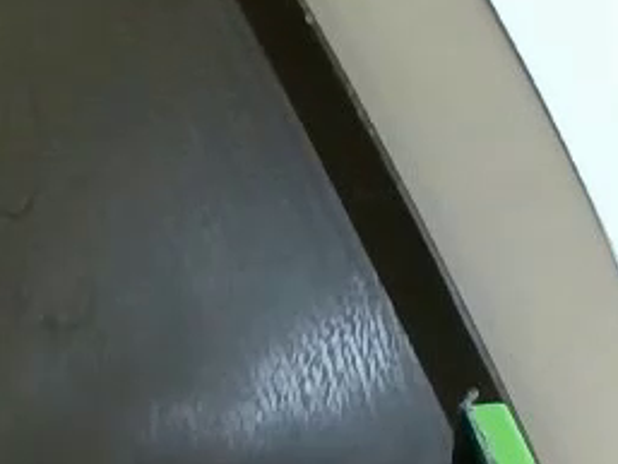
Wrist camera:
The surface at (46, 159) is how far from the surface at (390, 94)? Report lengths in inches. 5.5
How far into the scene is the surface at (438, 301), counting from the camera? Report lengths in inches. 12.4
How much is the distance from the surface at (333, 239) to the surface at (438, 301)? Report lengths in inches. 1.9
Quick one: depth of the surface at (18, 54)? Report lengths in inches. 13.2
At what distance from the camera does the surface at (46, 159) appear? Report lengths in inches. 12.9
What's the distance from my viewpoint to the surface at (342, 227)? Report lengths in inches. 13.2
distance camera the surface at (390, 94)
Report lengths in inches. 13.7
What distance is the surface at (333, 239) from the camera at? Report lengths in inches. 13.2
